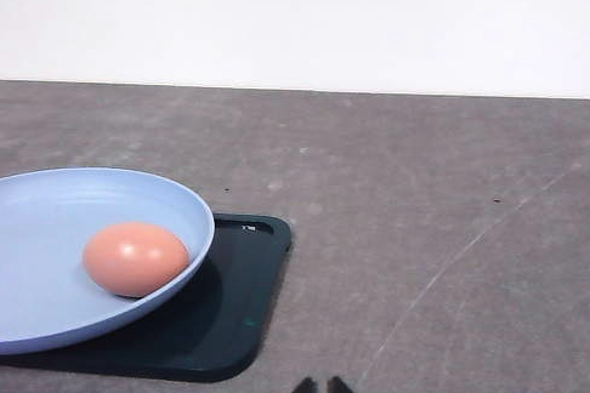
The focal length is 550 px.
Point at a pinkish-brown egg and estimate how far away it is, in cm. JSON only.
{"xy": [130, 257], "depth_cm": 30.3}
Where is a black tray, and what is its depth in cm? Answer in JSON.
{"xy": [203, 336], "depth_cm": 30.3}
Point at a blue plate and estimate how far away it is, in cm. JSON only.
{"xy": [9, 288], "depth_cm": 33.0}
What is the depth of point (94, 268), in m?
0.31
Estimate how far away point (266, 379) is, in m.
0.28
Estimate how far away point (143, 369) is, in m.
0.28
